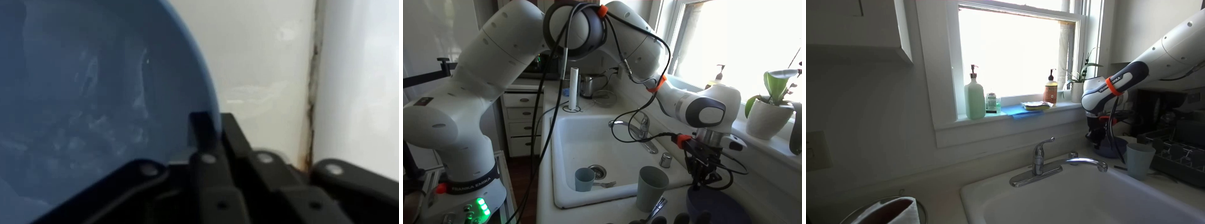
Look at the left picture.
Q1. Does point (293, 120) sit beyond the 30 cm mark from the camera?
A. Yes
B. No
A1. B

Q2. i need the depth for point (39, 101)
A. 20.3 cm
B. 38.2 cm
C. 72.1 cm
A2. A

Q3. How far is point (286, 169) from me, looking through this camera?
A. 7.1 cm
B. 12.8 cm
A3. B

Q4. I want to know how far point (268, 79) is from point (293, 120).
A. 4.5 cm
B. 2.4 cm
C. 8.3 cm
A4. B

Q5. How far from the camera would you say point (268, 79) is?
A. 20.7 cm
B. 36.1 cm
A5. A

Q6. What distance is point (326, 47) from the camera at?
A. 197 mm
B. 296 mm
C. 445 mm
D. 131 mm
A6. A

